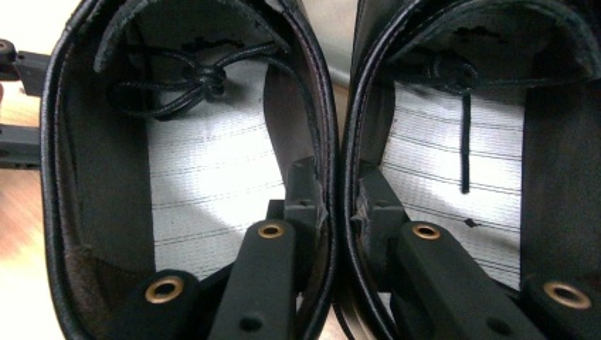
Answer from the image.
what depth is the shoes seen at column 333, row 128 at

94 millimetres

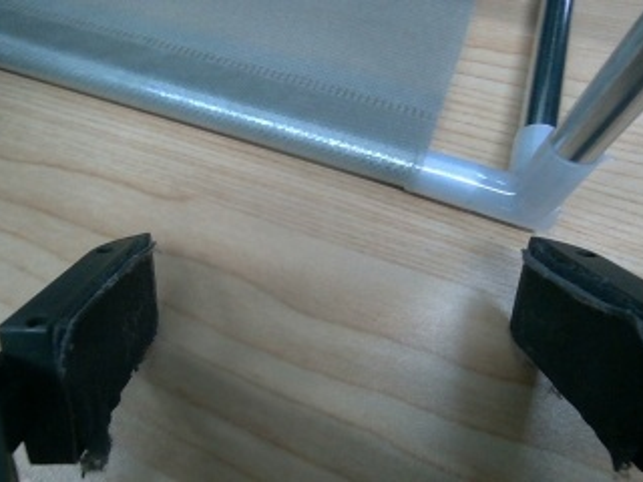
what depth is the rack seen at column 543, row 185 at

100 millimetres

